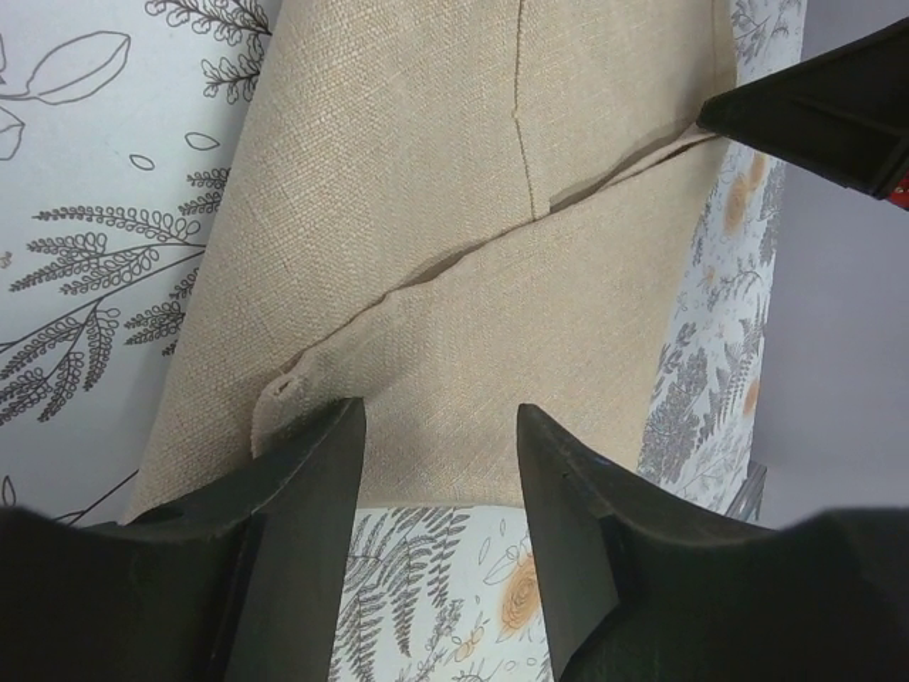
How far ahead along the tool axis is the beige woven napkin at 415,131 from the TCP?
5.2 centimeters
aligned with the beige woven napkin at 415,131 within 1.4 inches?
no
